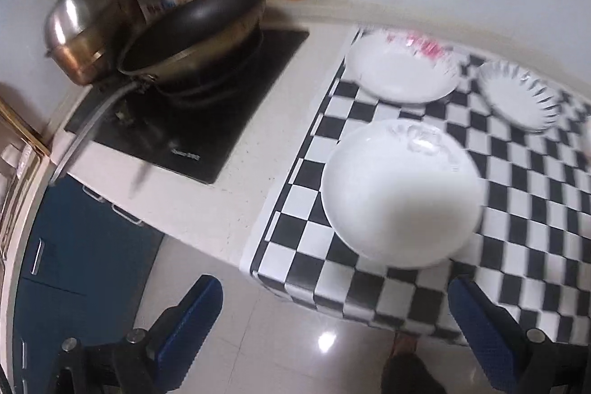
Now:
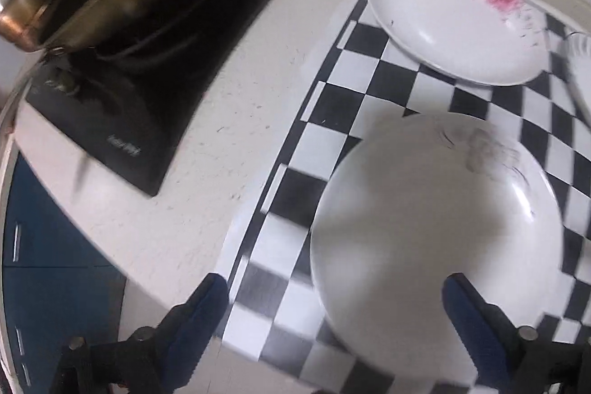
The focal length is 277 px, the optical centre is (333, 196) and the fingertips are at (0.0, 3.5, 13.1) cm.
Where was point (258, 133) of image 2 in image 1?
[283, 144]
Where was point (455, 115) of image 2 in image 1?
[399, 120]
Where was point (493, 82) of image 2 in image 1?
[422, 101]
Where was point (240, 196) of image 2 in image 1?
[274, 178]
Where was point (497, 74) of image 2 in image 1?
[425, 96]
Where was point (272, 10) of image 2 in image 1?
[286, 73]
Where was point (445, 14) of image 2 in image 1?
[394, 68]
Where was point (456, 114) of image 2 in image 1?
[399, 120]
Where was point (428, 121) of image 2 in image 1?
[381, 123]
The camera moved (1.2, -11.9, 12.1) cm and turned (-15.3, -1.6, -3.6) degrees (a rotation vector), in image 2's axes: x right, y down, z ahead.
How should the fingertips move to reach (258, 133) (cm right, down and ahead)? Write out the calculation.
Same point in image 1: (283, 144)
Lens distortion: small
Corrected for the turn = (283, 144) rotated by (15.3, 1.6, 3.6) degrees = (293, 59)
Disparity in y = 59 - 133 = -74 px
Pixels from centre = 59 - 196 = -137 px
Depth = (focal length * move down - pixels from centre * move ahead) / disparity = (277 * (-11.9) - (-137) * 12.1) / (-74) = (-3296.3 - (-1657.7)) / (-74) = -1638.6 / (-74) = 22.1 cm
Right of the camera ~ -6.3 cm
Down from the camera ~ -5.2 cm
Offset = (right, down, depth) - fingertips = (-6.3, -5.2, 22.1) - (0.0, 3.5, 13.1) = (-6.3, -8.7, 9.0) cm
Would closing now pinch that exact spot? no
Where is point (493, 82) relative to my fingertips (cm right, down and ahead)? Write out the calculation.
Same point in image 1: (422, 101)
Lens distortion: too large to triangulate
Estimated depth ~ 19.6 cm
Right of the camera ~ 13.9 cm
Down from the camera ~ -9.8 cm
Offset = (right, down, depth) - fingertips = (13.9, -9.8, 19.6) - (0.0, 3.5, 13.1) = (13.9, -13.3, 6.5) cm
Would closing now pinch that exact spot? no
